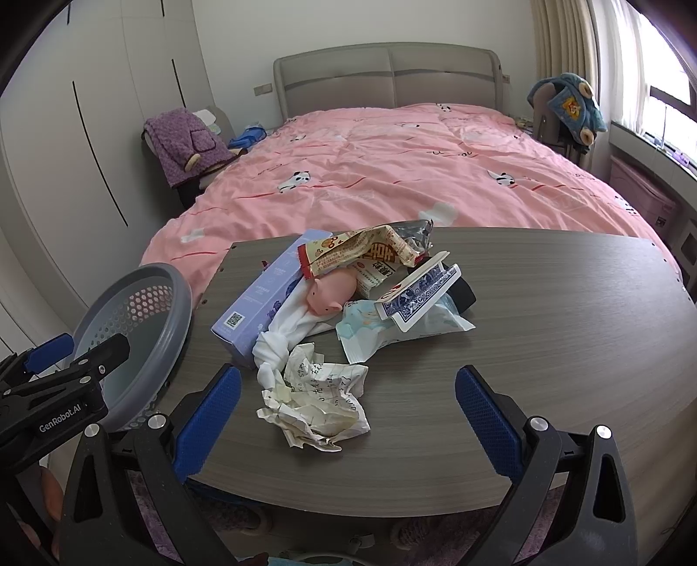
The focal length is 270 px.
Relative to the camera, is the spot at pixel (347, 234) farther off than the spot at pixel (465, 462)?
Yep
In this picture, how far from the camera is the spot at pixel (312, 157)? Roughly is fine. Spell it out.
Eighty-one centimetres
Report the depth value at the spot at pixel (555, 426). Roughly is fine. Spell it out.
Fourteen centimetres
Compute the depth of the spot at pixel (332, 422) in camera coordinates. Roughly is fine. Spell it out.
Fifteen centimetres
